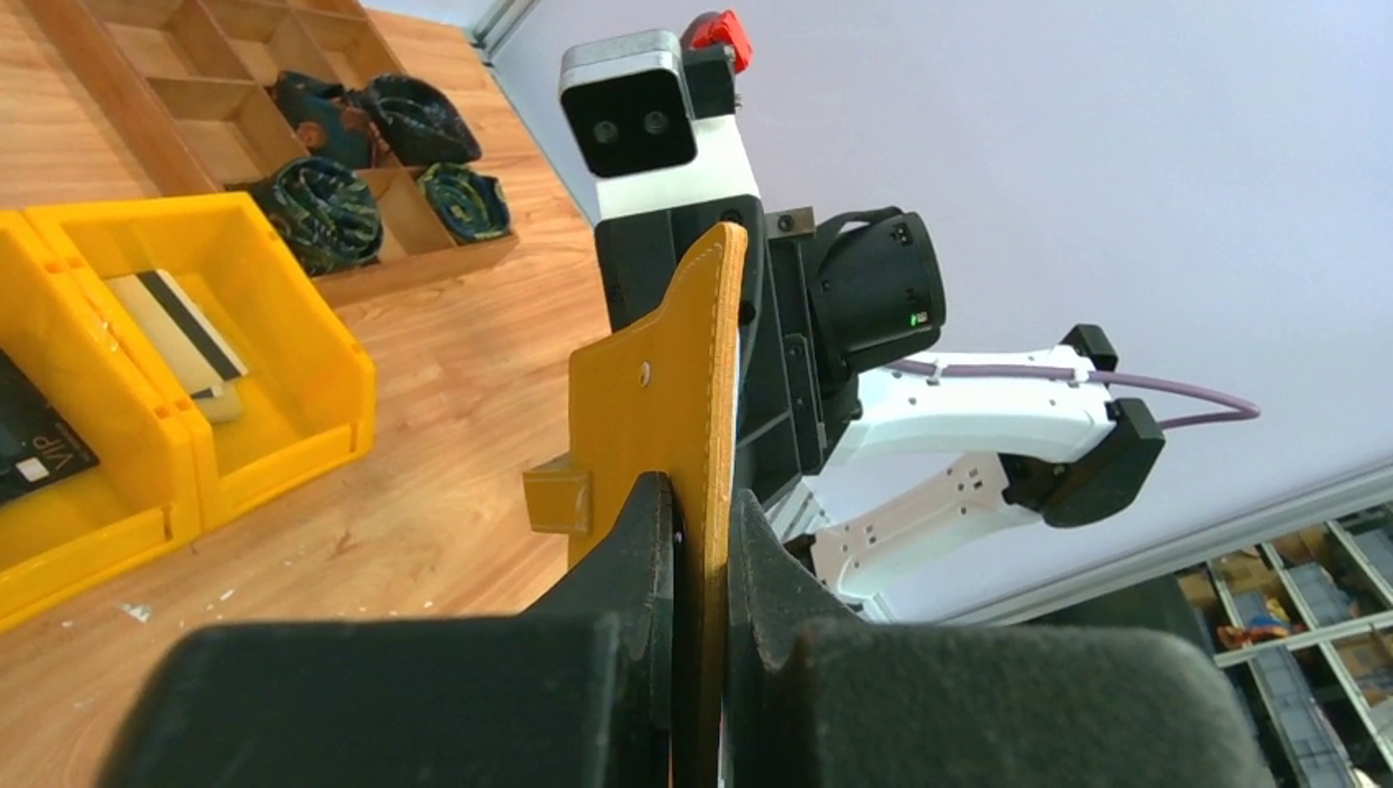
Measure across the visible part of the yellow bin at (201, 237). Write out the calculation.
Real span ≈ 18.4 cm
Opposite edges: (147, 200), (307, 479)
Span in pixels = √((307 − 147)² + (479 − 200)²) = 322 px
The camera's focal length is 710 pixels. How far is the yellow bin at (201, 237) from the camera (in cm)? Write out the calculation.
Depth = focal length × real span ÷ span in pixels = 710 × 18.4 ÷ 322 = 40.6 cm
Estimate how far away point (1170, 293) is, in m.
0.762
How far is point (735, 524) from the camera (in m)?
0.113
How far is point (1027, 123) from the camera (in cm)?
76.6
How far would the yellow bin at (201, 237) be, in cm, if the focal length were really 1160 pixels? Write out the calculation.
Depth = focal length × real span ÷ span in pixels = 1160 × 18.4 ÷ 322 = 66.3 cm
